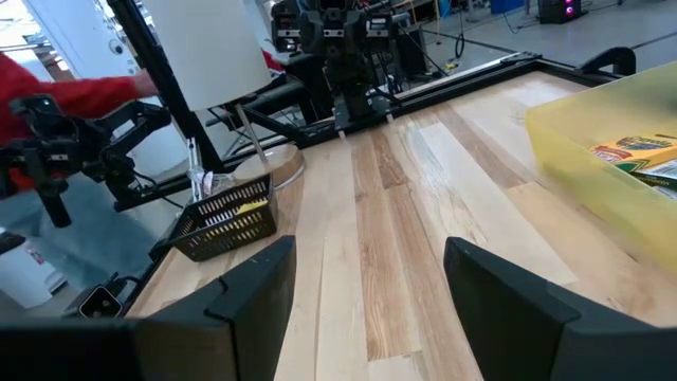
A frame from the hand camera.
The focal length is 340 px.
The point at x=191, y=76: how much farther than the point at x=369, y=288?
approx. 21 centimeters
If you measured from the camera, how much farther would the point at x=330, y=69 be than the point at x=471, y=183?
approx. 26 centimeters
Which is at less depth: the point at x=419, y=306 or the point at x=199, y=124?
the point at x=419, y=306
